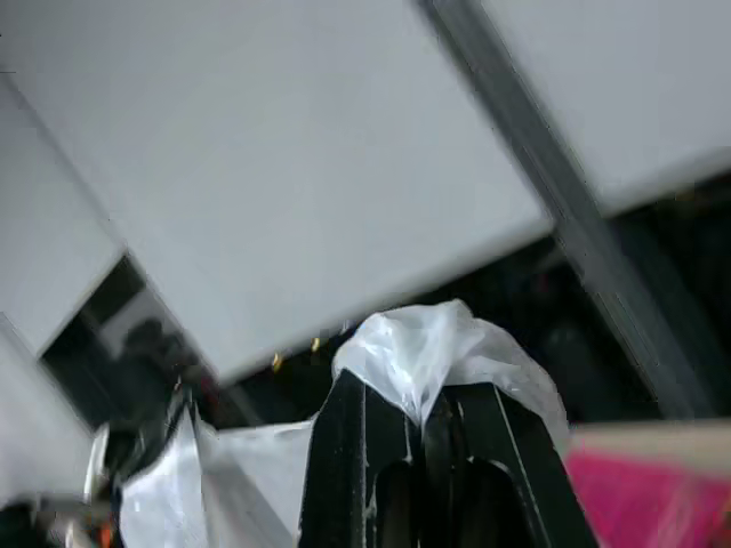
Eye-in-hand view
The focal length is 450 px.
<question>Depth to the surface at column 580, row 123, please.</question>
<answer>Close to 60.7 cm.</answer>
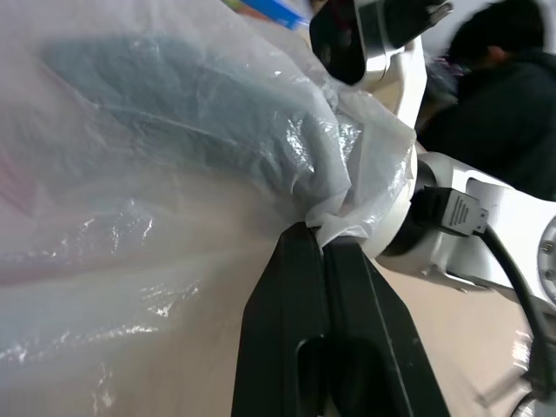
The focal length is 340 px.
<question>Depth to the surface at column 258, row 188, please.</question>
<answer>Close to 9.6 cm.</answer>
